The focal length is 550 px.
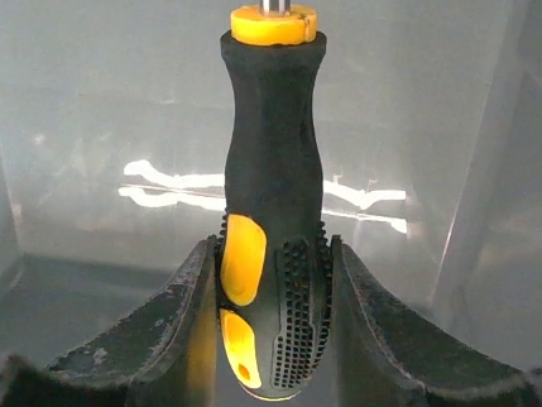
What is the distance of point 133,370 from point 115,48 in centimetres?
22.4

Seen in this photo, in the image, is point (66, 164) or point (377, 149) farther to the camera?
point (66, 164)

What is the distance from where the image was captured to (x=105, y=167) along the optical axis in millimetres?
297

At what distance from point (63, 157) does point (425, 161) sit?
0.191 meters

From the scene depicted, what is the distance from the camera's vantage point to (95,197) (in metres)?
0.307

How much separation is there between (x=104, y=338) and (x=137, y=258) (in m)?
0.247

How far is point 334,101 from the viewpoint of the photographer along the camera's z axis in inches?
10.27

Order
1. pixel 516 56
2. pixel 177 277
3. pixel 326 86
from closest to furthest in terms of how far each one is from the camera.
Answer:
pixel 177 277 → pixel 516 56 → pixel 326 86

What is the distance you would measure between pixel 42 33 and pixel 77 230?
0.114m

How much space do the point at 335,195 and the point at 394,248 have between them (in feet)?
0.151

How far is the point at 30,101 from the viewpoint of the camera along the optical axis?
0.283 meters

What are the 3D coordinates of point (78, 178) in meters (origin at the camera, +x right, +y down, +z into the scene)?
(-0.106, -0.014, 0.302)

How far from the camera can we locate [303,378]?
139 mm

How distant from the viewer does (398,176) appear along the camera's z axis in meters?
0.276

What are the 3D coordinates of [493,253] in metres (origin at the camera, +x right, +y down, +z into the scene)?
(0.100, 0.022, 0.243)

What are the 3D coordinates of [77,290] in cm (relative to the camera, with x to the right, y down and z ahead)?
(-11.6, 5.2, 33.0)

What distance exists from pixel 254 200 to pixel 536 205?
0.429 ft

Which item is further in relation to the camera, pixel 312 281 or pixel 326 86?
pixel 326 86

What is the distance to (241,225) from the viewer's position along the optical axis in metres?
0.121

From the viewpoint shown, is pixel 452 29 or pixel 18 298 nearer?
pixel 452 29

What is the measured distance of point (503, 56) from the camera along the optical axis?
238 mm

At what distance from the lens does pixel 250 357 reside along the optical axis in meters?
0.135

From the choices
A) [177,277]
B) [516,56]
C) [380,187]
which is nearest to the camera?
[177,277]
